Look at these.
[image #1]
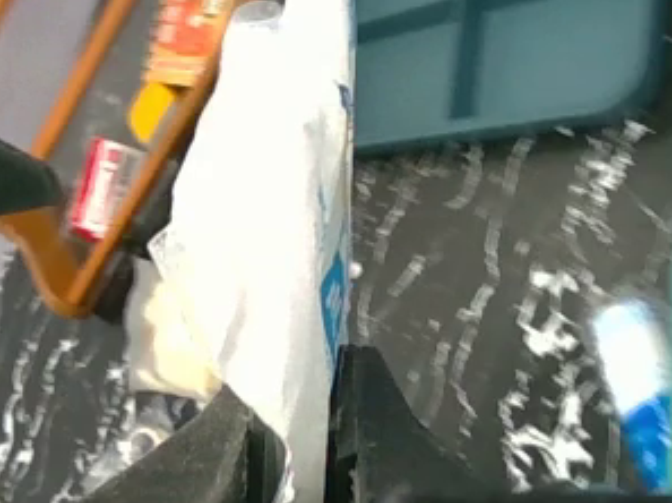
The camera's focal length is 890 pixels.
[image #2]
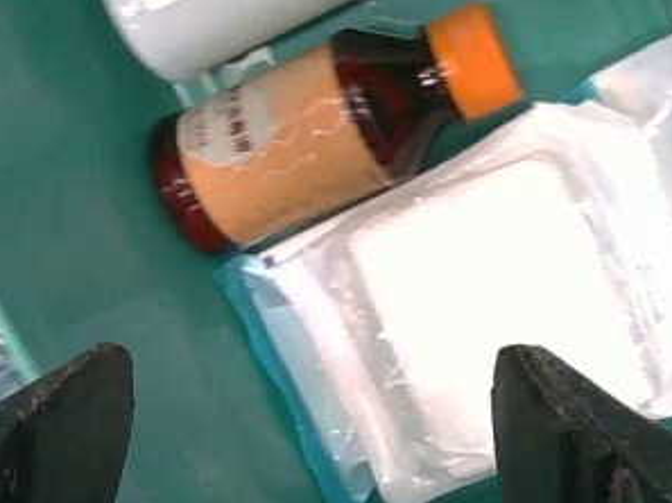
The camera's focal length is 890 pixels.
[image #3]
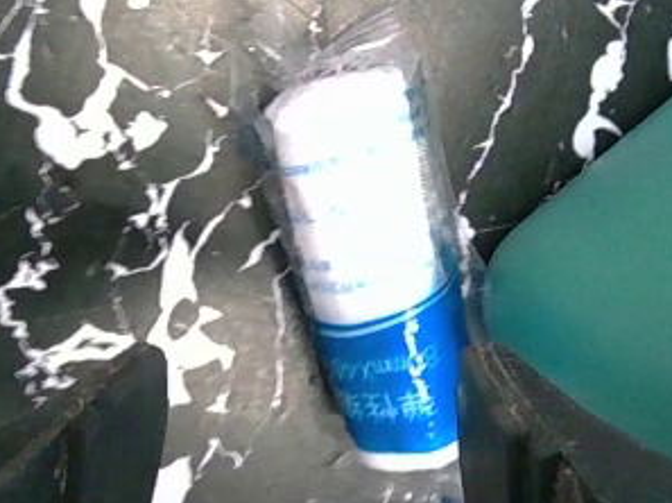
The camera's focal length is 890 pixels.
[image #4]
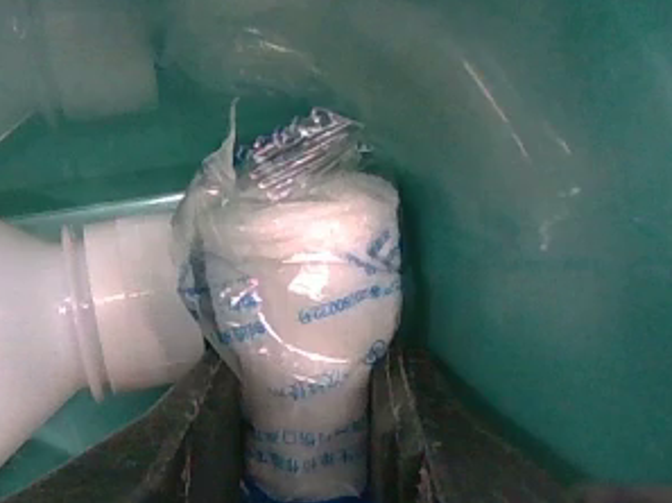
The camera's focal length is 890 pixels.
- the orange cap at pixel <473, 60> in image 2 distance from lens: 23 cm
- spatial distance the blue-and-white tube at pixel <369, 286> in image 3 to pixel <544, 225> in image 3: 5 cm
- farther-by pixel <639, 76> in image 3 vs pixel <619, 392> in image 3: 6 cm
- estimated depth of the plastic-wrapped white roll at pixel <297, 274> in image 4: 12 cm
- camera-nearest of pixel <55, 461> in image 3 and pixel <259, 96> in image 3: Pixel <55, 461> in image 3
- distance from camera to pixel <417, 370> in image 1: 46 cm
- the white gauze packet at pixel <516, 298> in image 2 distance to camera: 23 cm
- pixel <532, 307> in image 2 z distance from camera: 23 cm
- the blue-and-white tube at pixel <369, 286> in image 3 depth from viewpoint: 18 cm
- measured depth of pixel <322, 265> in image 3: 18 cm
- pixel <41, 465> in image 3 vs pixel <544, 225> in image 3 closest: Pixel <41, 465> in image 3
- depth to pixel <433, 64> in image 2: 23 cm
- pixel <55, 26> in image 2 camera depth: 22 cm
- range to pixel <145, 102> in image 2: 25 cm
